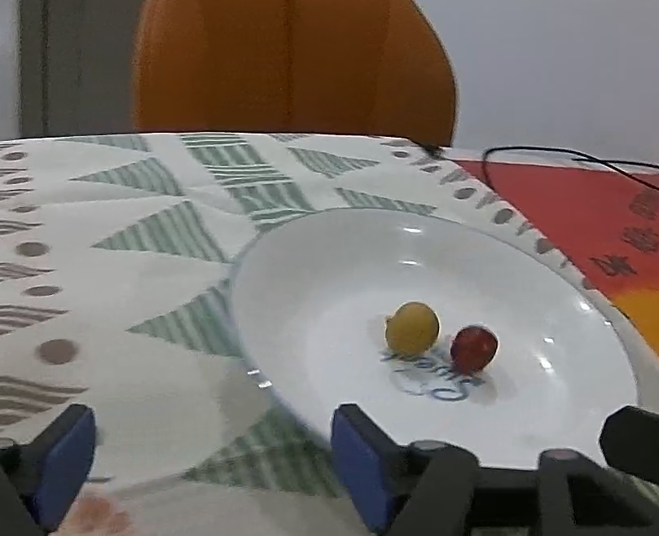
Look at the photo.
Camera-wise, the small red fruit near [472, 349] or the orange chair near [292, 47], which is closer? small red fruit
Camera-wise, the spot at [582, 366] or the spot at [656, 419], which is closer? spot at [656, 419]
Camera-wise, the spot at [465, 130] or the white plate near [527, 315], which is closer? white plate near [527, 315]
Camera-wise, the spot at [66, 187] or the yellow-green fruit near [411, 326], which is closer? yellow-green fruit near [411, 326]
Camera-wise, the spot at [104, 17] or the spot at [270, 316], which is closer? spot at [270, 316]
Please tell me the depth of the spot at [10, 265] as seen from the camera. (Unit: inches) 12
